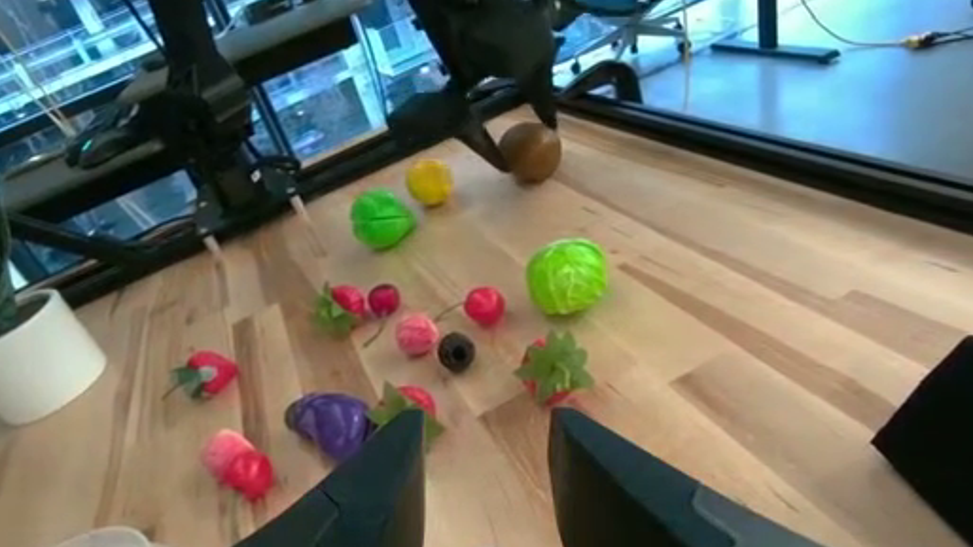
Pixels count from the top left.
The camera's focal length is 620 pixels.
Sweeping the gripper from the image's right edge toward its left edge, which object does it meet first, the green ball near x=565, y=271 or the glossy purple eggplant?

The green ball

If the arm swaps the places of the glossy purple eggplant and the green ball, which way does the green ball travel in the image, left or right?

Left

Calling sorted(objects, key=lambda o: o.y) on pixel coordinates with y pointing down, which is first, the green ball or the glossy purple eggplant?

The green ball

